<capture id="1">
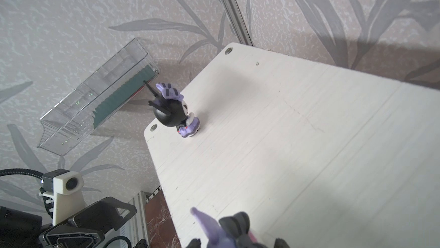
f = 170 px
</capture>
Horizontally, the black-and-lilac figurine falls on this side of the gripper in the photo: left
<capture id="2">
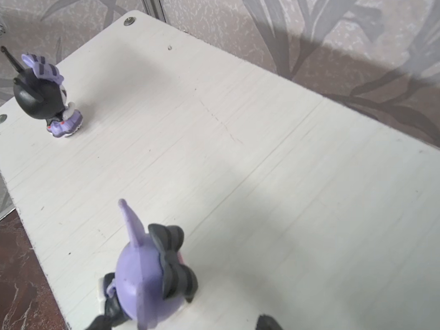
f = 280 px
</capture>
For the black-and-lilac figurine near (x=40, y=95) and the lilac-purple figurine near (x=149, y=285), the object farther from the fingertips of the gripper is the black-and-lilac figurine.
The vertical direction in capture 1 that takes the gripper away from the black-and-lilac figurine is down.
